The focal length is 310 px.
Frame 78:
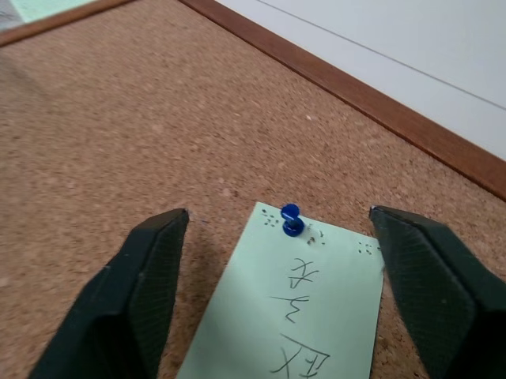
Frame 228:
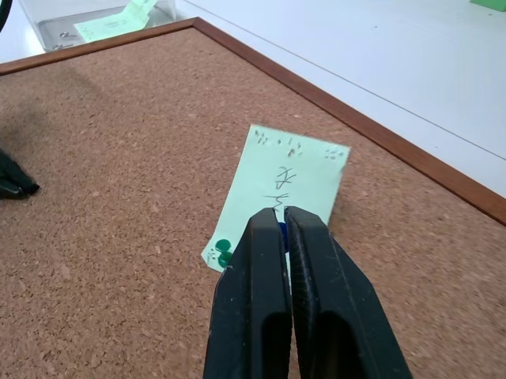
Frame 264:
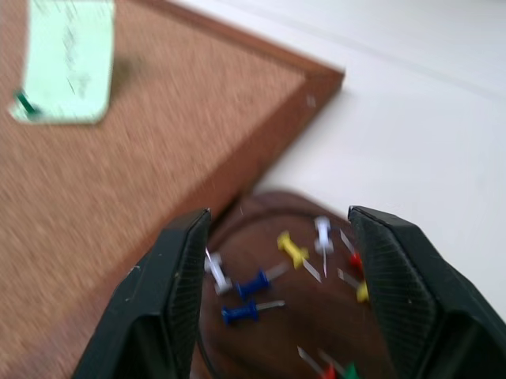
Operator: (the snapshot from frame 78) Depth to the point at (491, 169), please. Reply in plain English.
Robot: 12.7 centimetres or so.
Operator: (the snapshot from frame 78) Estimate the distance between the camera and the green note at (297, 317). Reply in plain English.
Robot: Maybe 9.7 centimetres.
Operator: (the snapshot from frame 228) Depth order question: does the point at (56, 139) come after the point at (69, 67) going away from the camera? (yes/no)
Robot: No
